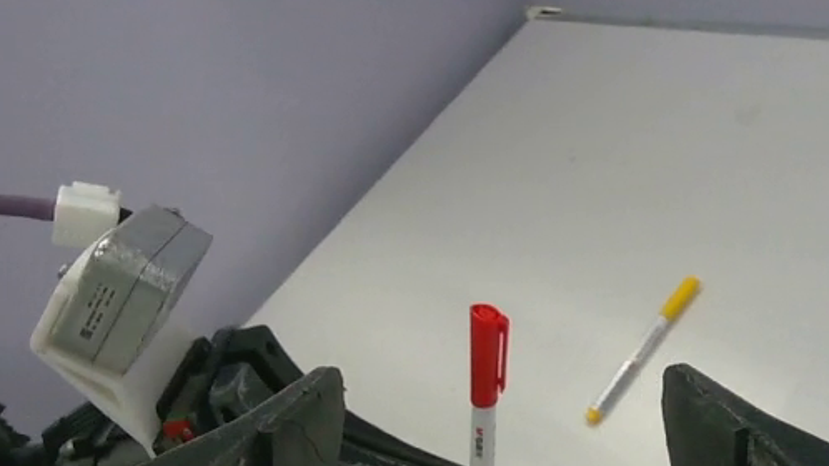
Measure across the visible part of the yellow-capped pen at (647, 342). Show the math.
Actual span ≈ 14.5 cm
Edge pixels: (588, 423), (696, 278)
Span in pixels = √((696 - 588)² + (423 - 278)²) = 181 px
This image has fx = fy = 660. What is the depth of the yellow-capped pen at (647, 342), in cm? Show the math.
Distance from the camera = focal length × actual span / span in pixels = 660 × 14.5 / 181 = 52.9 cm
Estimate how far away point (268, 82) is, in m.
0.69
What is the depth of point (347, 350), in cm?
63.3
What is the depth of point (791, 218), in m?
0.53
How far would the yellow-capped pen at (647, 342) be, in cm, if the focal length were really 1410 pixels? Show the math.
Distance from the camera = focal length × actual span / span in pixels = 1410 × 14.5 / 181 = 113.0 cm
